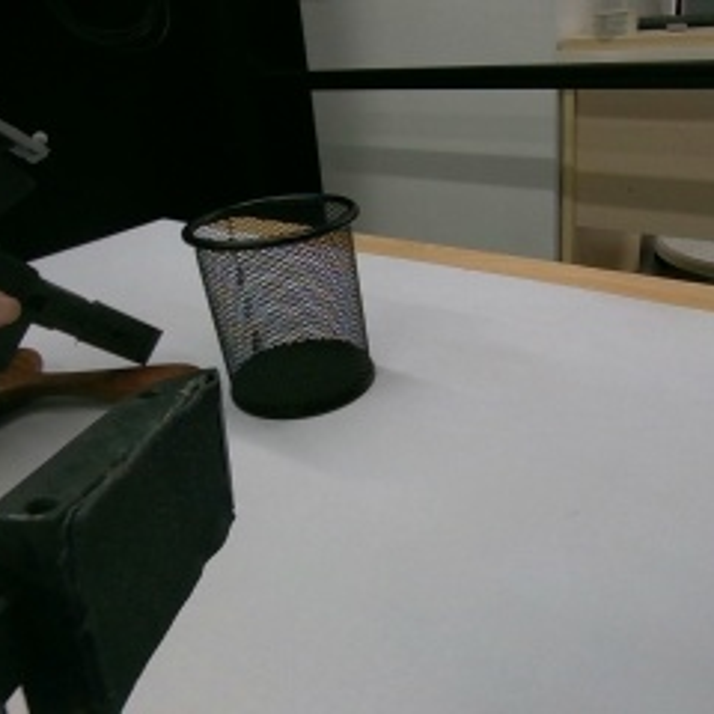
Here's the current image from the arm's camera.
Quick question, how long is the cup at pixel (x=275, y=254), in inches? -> 4.9 inches
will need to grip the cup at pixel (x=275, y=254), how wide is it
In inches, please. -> 3.0 inches
